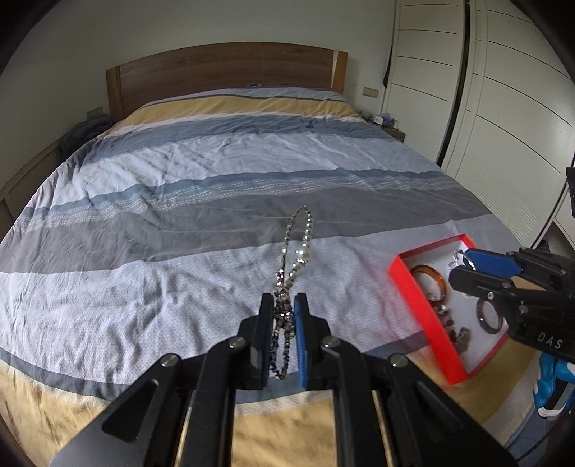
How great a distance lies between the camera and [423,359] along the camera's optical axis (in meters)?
0.20

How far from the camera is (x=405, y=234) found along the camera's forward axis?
36.7 cm

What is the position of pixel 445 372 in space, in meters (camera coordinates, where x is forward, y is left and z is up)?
(0.184, -0.201, -0.164)

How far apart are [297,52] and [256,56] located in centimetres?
31.0

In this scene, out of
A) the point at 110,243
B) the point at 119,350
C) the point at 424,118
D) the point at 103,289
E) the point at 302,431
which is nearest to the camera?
the point at 302,431

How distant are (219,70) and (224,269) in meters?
1.57

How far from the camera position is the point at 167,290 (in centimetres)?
25.1

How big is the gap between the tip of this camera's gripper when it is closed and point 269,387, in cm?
12.2

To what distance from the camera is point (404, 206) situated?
44.2cm

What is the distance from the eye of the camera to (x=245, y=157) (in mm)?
577

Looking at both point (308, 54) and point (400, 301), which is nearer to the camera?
point (400, 301)

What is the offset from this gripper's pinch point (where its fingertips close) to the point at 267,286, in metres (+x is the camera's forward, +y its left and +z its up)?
(0.145, 0.021, -0.022)

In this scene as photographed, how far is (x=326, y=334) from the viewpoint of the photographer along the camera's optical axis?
0.273ft

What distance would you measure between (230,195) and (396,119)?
1896mm

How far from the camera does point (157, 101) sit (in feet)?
3.22

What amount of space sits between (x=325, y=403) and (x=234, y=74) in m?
1.75

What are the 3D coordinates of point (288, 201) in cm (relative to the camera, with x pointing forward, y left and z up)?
(42.1, -0.7, 7.7)

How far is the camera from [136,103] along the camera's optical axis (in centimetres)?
111.1

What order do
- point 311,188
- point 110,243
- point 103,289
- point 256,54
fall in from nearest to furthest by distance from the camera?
point 103,289 → point 110,243 → point 311,188 → point 256,54

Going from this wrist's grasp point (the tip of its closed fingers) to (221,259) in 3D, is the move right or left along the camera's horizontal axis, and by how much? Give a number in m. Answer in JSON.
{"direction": "left", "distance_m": 0.088}

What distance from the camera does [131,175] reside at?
0.48 meters

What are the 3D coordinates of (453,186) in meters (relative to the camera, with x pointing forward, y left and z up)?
(0.589, -0.592, 0.194)

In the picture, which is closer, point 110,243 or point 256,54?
point 110,243

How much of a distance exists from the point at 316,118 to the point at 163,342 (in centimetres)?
118.4

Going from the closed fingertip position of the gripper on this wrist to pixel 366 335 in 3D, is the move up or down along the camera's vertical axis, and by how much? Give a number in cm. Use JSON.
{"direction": "down", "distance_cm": 7.7}

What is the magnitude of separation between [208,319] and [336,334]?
0.15 meters
